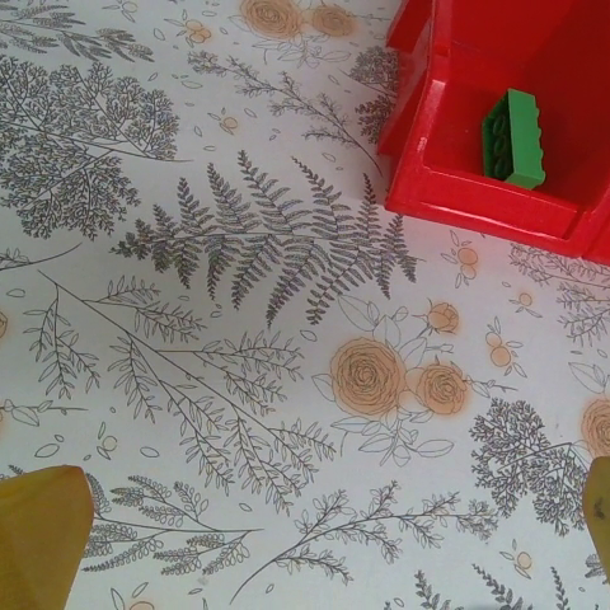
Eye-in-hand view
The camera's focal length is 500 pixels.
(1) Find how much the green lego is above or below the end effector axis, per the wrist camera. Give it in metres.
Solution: up: 0.027
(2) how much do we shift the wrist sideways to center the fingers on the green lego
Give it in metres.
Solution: right: 0.105
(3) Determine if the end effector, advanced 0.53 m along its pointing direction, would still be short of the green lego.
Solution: No.
